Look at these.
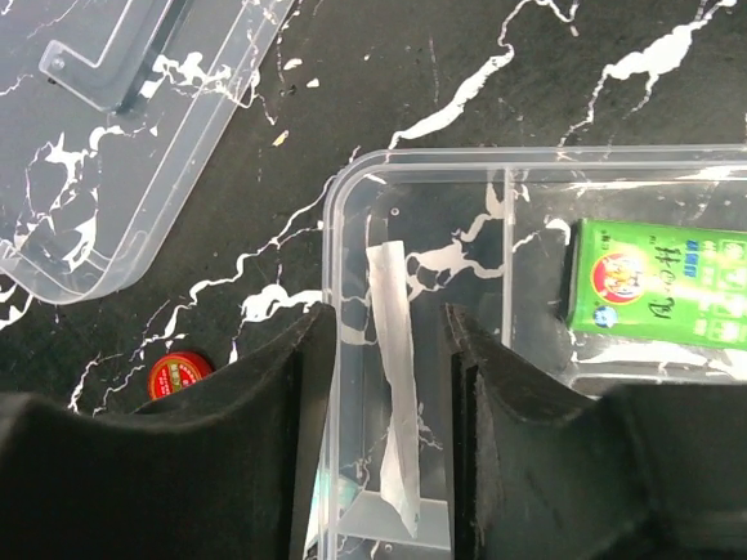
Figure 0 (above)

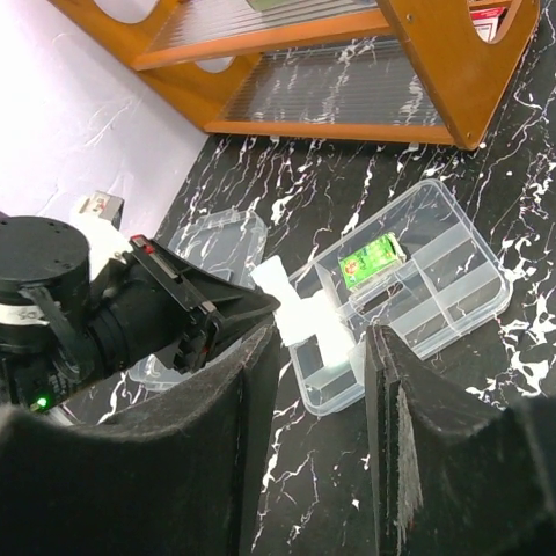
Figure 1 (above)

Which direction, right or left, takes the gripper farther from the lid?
left
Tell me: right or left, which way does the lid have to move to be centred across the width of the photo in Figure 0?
right
